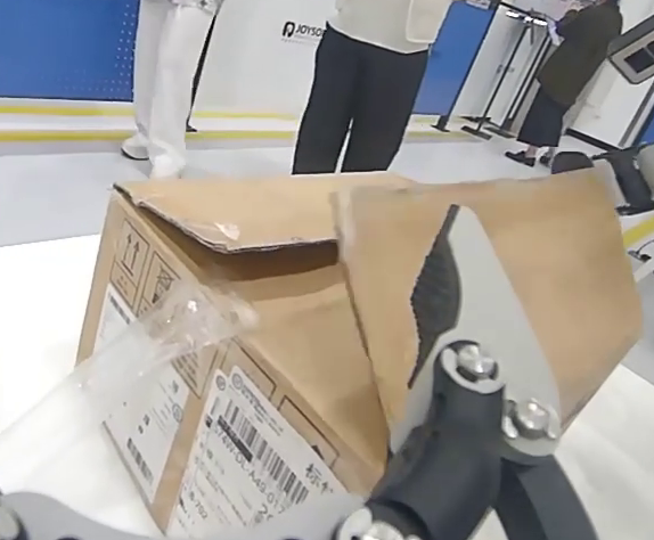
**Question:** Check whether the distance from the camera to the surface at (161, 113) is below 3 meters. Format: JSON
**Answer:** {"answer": true}

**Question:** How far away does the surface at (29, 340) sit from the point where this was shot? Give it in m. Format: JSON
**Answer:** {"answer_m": 0.41}

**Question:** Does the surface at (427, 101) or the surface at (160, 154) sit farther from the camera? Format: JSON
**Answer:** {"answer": "surface at (427, 101)"}

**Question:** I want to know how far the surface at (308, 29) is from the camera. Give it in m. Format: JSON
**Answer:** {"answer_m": 3.00}

